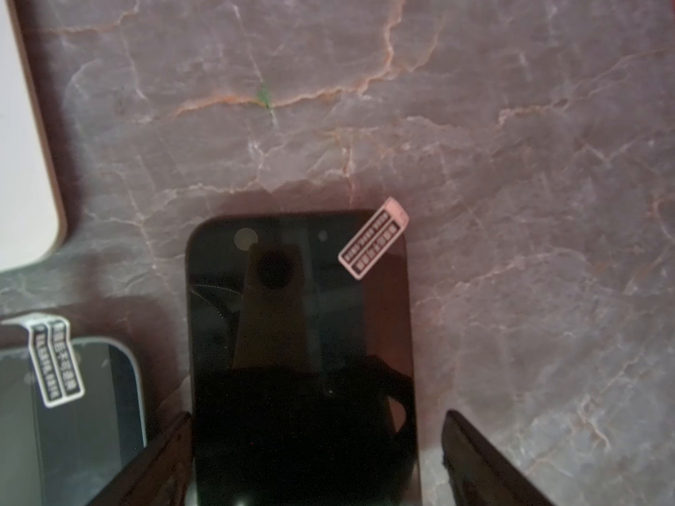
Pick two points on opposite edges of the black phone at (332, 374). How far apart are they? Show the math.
True span ≈ 7.1 cm
Edge pixels: (192, 382), (412, 371)
Span in pixels = √((412 − 192)² + (382 − 371)²) = 220 px
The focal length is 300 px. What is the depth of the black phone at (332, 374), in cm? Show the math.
Distance from the camera = focal length × true span / span in pixels = 300 × 7.1 / 220 = 9.7 cm
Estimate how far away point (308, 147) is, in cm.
11.0
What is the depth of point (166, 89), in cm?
10.3
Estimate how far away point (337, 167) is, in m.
0.111
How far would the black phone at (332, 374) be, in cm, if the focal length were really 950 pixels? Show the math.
Distance from the camera = focal length × true span / span in pixels = 950 × 7.1 / 220 = 30.7 cm
